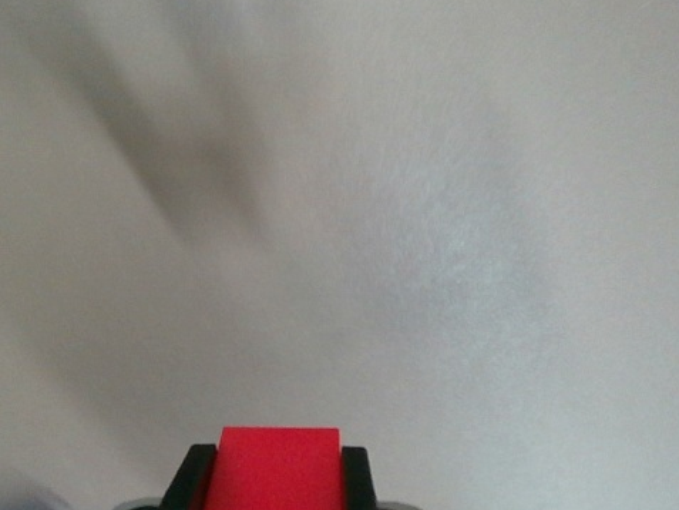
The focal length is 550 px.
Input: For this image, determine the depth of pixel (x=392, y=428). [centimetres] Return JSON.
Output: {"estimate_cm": 30.3}
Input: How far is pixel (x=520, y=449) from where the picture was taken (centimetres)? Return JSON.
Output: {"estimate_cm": 31.7}
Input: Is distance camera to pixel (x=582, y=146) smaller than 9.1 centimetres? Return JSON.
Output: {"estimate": false}
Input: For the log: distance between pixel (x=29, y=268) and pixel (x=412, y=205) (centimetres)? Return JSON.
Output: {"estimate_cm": 17.4}
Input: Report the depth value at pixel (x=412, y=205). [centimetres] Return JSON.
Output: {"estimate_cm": 23.6}
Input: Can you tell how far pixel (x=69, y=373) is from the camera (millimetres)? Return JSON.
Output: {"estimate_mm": 275}
